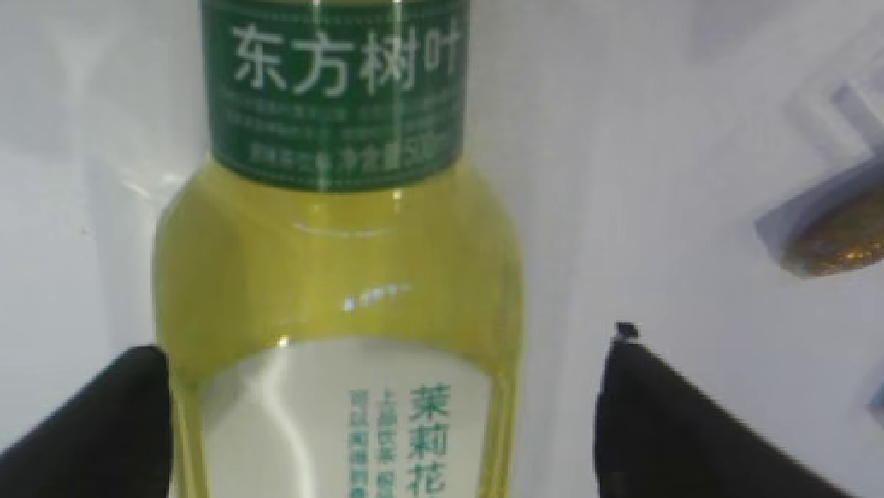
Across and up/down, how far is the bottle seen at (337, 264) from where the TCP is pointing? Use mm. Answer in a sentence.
Depth aside, aligning with the bottle seen at (337, 264) needs a move of 7 millimetres left and 19 millimetres up.
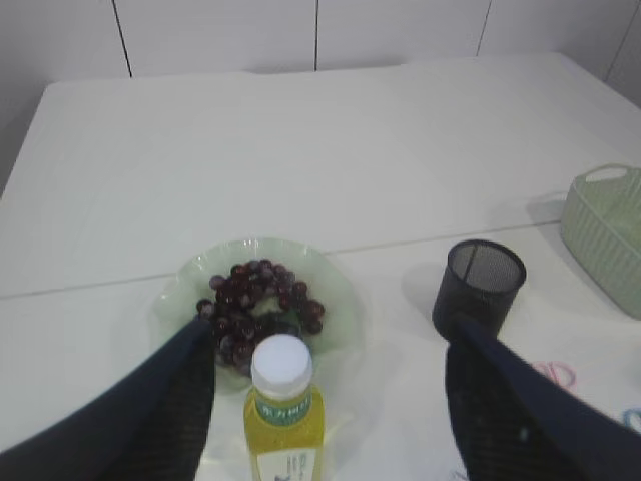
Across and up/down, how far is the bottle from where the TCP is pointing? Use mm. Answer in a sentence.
Depth aside, aligning with the bottle needs a move of 28 millimetres left and 160 millimetres down.
